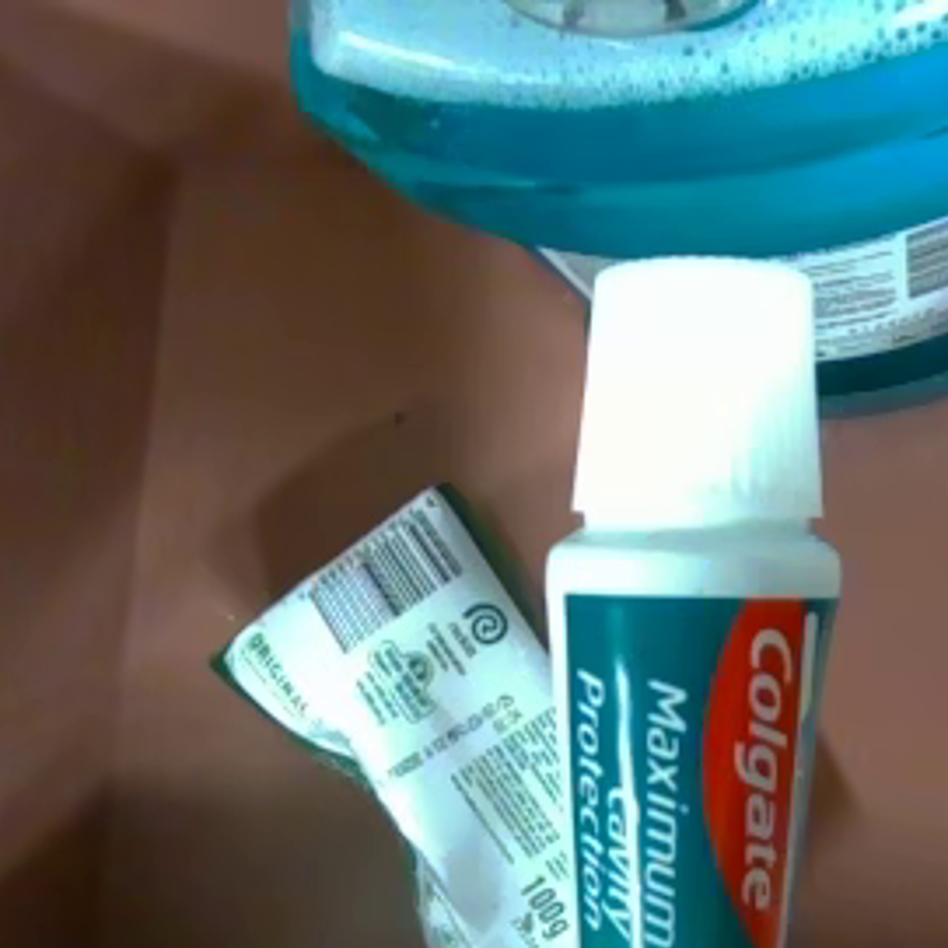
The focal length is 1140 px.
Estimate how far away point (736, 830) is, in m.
0.072
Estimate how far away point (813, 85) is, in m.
0.091
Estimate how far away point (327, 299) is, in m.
0.241
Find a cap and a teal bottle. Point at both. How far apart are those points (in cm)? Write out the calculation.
Cap: pixel (697, 432), depth ≈ 7.3 cm
Teal bottle: pixel (844, 138), depth ≈ 9.6 cm
Offset across the image ≈ 3.2 cm
Depth offset = 9.6 − 7.3 = 2.3 cm
Total distance = √(offset across the image² + depth offset²) = √(3.2² + 2.3²) = 3.9 cm
